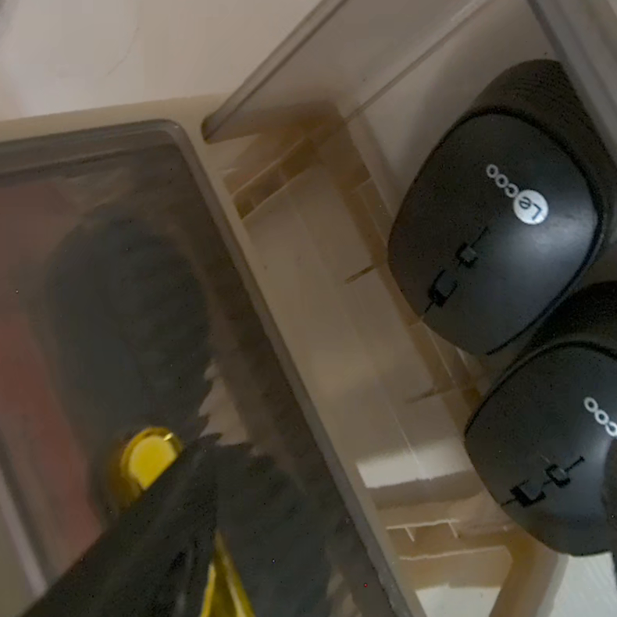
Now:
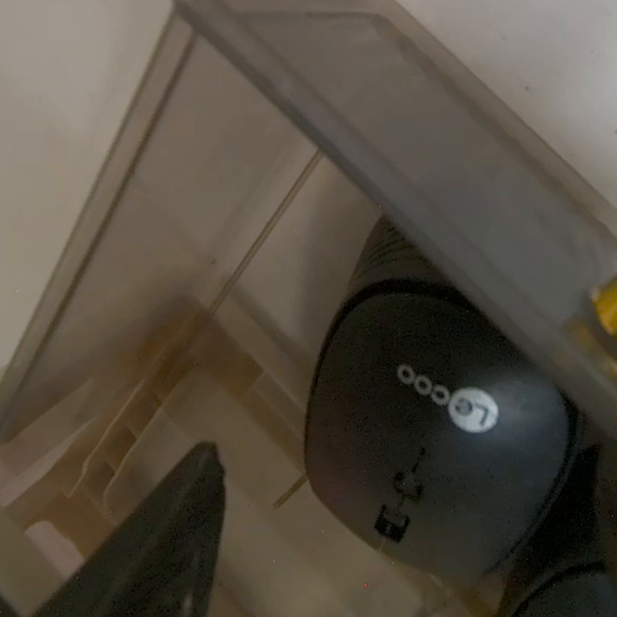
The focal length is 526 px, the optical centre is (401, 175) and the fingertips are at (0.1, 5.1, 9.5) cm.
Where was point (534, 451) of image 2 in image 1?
[564, 250]
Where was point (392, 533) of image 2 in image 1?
[438, 300]
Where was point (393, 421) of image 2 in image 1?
[471, 203]
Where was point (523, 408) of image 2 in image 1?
[566, 215]
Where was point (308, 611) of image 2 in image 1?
[348, 378]
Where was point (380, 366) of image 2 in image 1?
[475, 163]
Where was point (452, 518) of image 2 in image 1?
[487, 292]
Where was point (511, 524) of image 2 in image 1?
[527, 308]
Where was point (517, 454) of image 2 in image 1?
[552, 248]
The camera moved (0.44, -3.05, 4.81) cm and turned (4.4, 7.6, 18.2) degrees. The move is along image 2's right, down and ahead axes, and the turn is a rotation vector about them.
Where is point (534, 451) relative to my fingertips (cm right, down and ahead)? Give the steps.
Same point in image 1: (564, 250)
Lens distortion: small
Without the rotation = (564, 250) rotated by (-4.4, -7.6, -18.2) degrees = (513, 245)
Shift in y = 245 - 451 = -206 px
Pixels from centre = 245 - 175 = 70 px
Depth = (focal length · move down - pixels from centre · move ahead) / shift = (526 · (-3.05) - 70 · 4.81) / (-206) = (-1604.3 - 336.7) / (-206) = -1941 / (-206) = 9.4 cm
Right of the camera ≈ 2.4 cm
Down from the camera ≈ 4.6 cm
Offset = (right, down, depth) - fingertips = (2.4, 4.6, 9.4) - (0.1, 5.1, 9.5) = (2.3, -0.5, -0.1) cm
Between the fingers? maybe
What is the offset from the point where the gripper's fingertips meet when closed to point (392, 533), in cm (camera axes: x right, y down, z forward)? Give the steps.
Same point in image 1: (438, 300)
Lens distortion: small
Without the rotation = (438, 300) rotated by (-4.4, -7.6, -18.2) degrees = (414, 335)
Shift in y = 335 - 533 = -198 px
Pixels from centre = 335 - 175 = 160 px
Depth = (focal length · move down - pixels from centre · move ahead) / shift = (526 · (-3.05) - 160 · 4.81) / (-198) = (-1604.3 - 769.6) / (-198) = -2373.9 / (-198) = 12.0 cm
Right of the camera ≈ -0.2 cm
Down from the camera ≈ 7.6 cm
Offset = (right, down, depth) - fingertips = (-0.2, 7.6, 12.0) - (0.1, 5.1, 9.5) = (-0.3, 2.5, 2.5) cm
Between the fingers? no
